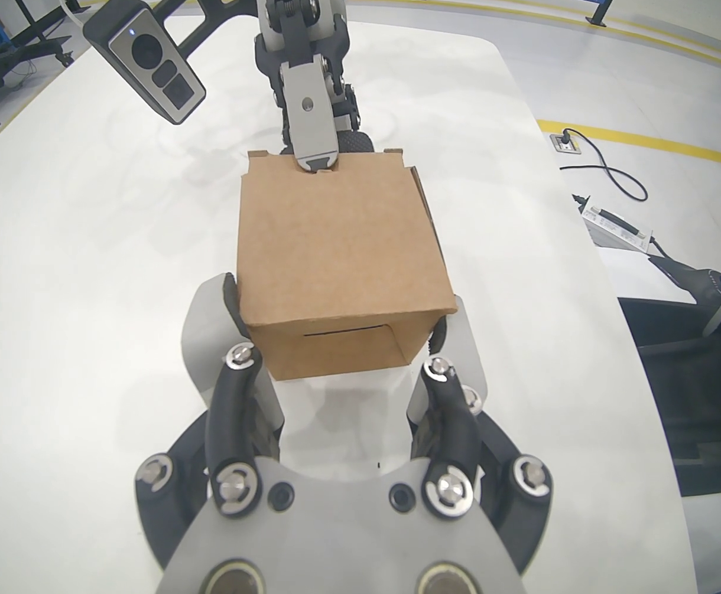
- What distance is there between pixel (178, 62) and the inner panel at (343, 348), in inches?
- 8.1 inches
- Depth reading at pixel (353, 11), in inches?
- 76.7 inches
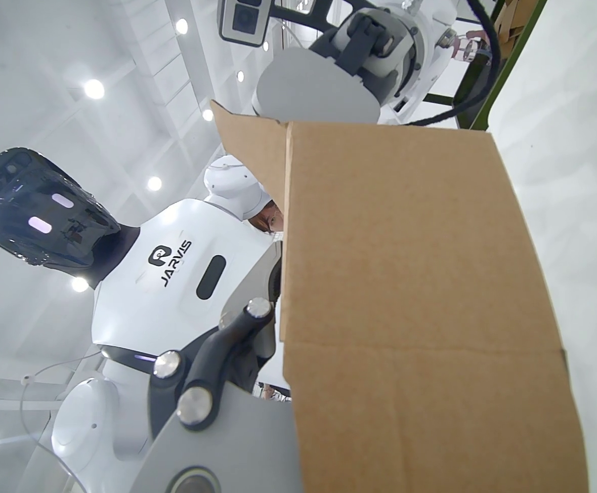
- What distance is there between the broad carton panel at (410, 287) and pixel (189, 10), in inches?
- 226.6 inches
- Depth reading at the broad carton panel at (410, 287), in inches?
- 2.5 inches
